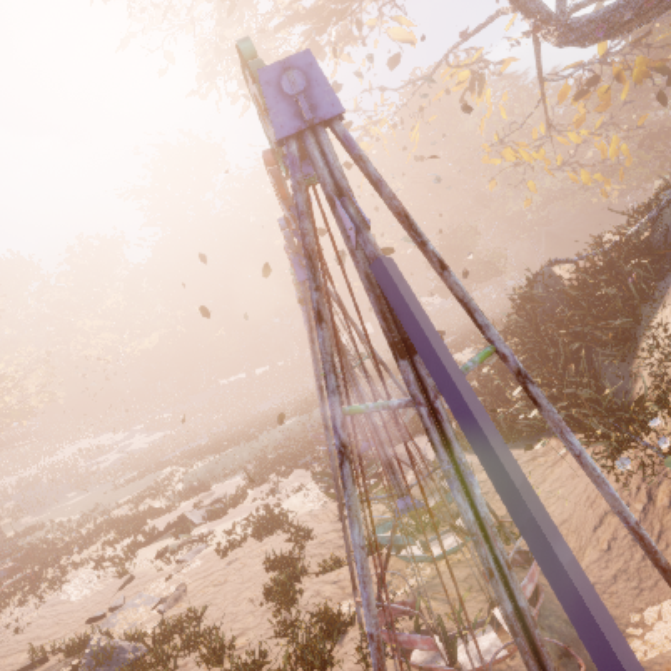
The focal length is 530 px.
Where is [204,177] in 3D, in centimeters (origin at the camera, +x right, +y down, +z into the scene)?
(-1963, -2324, 7864)

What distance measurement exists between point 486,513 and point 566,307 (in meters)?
13.6

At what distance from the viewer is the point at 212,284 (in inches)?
3092

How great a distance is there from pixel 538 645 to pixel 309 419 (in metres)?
31.6

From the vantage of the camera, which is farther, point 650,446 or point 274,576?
point 274,576

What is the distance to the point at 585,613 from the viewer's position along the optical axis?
181 cm

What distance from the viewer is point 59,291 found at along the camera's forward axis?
72.8 metres

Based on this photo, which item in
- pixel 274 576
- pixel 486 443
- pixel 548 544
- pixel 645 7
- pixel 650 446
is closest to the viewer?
pixel 548 544

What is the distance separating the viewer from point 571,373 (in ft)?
45.4

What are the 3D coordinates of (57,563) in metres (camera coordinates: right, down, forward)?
(-12.76, 10.44, 23.51)

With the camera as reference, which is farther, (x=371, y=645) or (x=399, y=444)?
(x=399, y=444)

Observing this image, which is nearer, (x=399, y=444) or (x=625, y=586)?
(x=625, y=586)

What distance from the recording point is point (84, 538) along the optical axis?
26741mm

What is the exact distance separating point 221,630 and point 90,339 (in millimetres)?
68686

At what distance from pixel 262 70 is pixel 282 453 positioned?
27342mm

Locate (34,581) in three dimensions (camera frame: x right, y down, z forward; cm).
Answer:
(-1240, 1012, 2101)

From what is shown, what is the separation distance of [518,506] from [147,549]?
21.8 metres

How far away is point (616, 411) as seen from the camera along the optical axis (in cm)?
1262

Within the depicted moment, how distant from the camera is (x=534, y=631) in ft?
10.1

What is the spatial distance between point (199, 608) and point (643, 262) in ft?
47.9

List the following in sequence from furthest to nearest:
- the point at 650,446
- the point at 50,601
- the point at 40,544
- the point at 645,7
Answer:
1. the point at 40,544
2. the point at 50,601
3. the point at 645,7
4. the point at 650,446

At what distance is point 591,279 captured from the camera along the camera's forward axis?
50.2 ft

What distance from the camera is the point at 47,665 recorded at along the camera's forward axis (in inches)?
507
